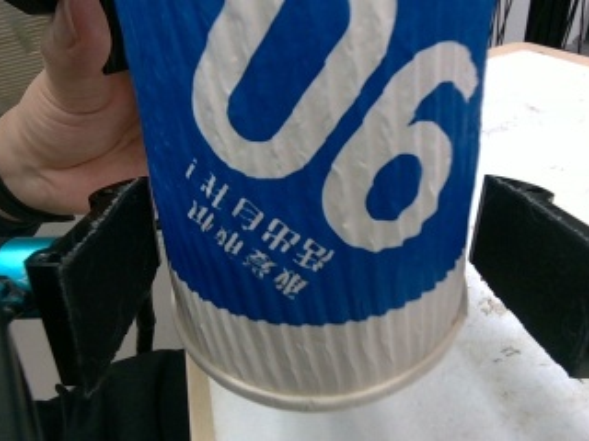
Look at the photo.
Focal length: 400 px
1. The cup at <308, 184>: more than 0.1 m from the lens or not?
No.
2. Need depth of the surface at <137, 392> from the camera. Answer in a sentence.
That's 0.36 m.
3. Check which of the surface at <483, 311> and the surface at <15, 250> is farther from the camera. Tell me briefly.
The surface at <483, 311>, I'd say.
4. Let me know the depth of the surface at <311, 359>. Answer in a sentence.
I'd say 0.08 m.
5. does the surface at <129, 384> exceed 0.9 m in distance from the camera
No.
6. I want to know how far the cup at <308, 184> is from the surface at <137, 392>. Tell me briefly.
roughly 0.37 m
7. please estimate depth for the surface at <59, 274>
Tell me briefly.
Roughly 0.07 m from the viewpoint.
